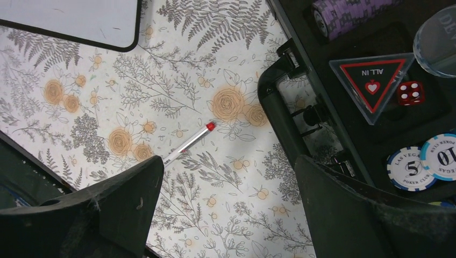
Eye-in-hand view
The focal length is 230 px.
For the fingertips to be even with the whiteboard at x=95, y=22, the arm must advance 19cm.
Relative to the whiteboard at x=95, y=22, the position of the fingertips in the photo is lower.
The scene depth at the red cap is 30cm.
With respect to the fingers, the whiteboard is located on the left.
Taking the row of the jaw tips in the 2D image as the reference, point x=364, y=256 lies below it.
